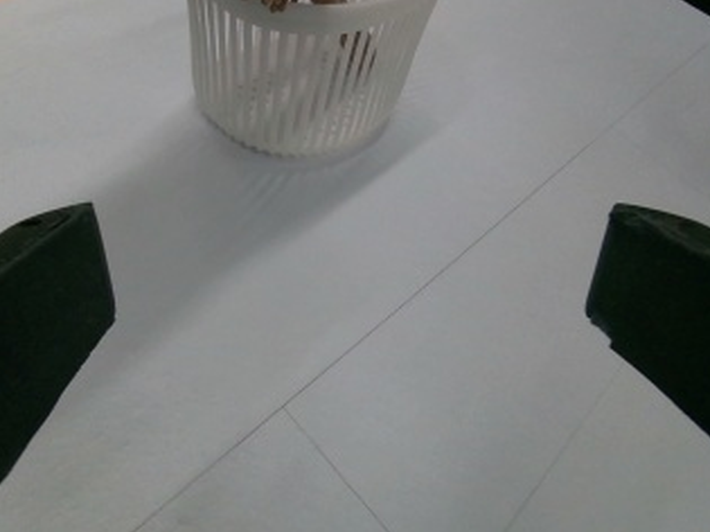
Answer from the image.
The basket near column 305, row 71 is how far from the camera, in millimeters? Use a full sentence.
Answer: The depth of the basket near column 305, row 71 is 217mm.
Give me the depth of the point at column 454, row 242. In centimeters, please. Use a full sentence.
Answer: The distance from the camera to the point at column 454, row 242 is 26.6cm.
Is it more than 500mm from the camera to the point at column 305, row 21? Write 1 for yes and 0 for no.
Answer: 0
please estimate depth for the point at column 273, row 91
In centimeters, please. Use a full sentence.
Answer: Looking through the camera, the point at column 273, row 91 is about 22.6cm away.
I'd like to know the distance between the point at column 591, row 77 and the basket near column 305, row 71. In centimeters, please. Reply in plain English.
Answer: Straight-line distance, the point at column 591, row 77 to the basket near column 305, row 71: 26.6cm.
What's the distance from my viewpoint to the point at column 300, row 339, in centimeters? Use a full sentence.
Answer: The point at column 300, row 339 lies at roughly 21.4cm from the camera.
